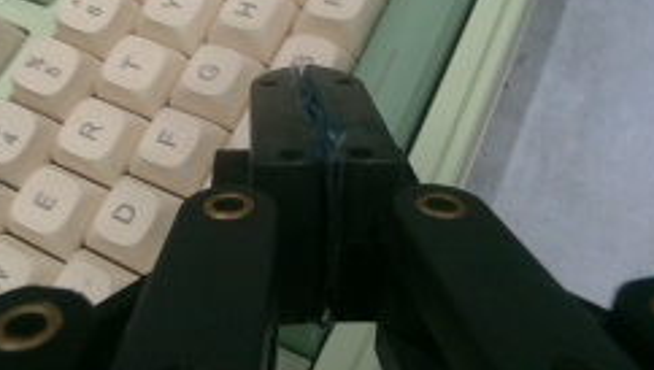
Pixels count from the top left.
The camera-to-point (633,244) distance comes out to 5.4 inches.
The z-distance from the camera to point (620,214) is 5.5 inches.
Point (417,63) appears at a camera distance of 5.1 inches.
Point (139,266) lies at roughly 4.6 inches from the camera.
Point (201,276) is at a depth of 2.6 inches.
